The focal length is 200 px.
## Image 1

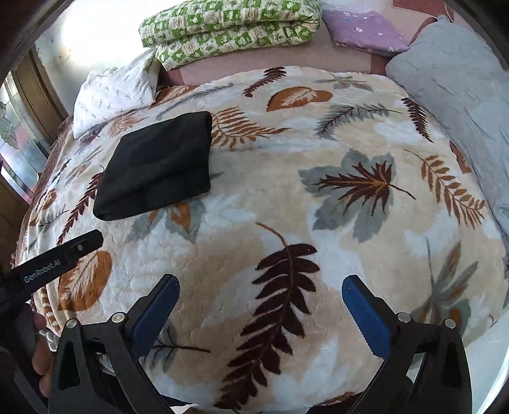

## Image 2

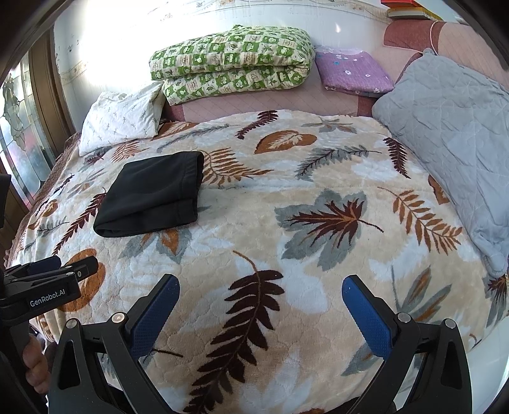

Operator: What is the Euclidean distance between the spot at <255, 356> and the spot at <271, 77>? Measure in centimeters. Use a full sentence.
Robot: The spot at <255, 356> and the spot at <271, 77> sit about 64.5 centimetres from each other.
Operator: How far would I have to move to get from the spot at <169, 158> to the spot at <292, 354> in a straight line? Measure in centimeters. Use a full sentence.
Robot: The actual distance between the spot at <169, 158> and the spot at <292, 354> is close to 30.5 centimetres.
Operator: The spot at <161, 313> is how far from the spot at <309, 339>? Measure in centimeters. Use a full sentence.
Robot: The spot at <161, 313> lies at a distance from the spot at <309, 339> of about 14.0 centimetres.
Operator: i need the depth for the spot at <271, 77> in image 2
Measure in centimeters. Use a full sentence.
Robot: The spot at <271, 77> in image 2 lies at roughly 47.7 centimetres from the camera.
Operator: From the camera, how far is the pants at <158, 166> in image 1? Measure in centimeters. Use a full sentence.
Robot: The estimated depth of the pants at <158, 166> in image 1 from the camera is 20.9 centimetres.
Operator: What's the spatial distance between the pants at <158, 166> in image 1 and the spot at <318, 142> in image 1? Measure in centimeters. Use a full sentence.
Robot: Measured point to point, the pants at <158, 166> in image 1 and the spot at <318, 142> in image 1 are 22.6 centimetres apart.
